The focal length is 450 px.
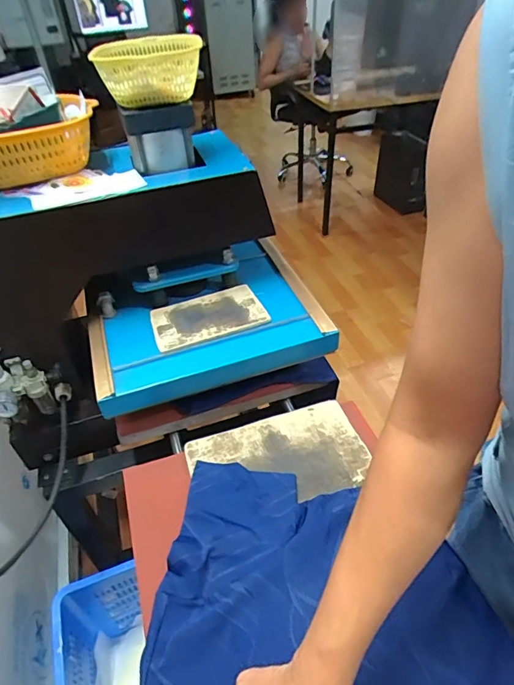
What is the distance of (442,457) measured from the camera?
0.386 meters

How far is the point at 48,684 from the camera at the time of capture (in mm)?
949

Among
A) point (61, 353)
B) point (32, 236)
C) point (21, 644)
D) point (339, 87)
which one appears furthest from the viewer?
point (339, 87)

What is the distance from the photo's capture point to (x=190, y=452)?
71.1 centimetres

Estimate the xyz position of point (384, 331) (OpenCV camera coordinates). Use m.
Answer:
(0.557, -0.047, 1.955)

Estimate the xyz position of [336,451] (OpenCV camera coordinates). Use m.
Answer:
(0.124, 0.170, 0.700)

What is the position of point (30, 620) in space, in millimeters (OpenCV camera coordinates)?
(-495, 608, 978)

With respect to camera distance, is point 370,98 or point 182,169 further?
point 370,98

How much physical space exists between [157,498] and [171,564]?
0.116m

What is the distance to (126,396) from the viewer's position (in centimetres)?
69.4

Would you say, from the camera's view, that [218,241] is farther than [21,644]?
No

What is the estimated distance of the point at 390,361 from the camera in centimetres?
181.6

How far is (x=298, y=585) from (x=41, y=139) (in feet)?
2.393

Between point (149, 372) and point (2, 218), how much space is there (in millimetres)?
311

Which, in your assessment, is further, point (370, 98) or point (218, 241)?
point (370, 98)

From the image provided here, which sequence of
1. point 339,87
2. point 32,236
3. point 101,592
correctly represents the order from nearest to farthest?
1. point 32,236
2. point 101,592
3. point 339,87

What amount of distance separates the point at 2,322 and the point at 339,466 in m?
0.600

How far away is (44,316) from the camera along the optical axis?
0.778 metres

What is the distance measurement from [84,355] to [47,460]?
234mm

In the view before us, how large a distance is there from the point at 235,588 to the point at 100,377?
1.222ft

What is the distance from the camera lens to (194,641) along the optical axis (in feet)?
1.696

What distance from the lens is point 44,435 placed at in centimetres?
88.0

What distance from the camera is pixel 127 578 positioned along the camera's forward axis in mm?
1026
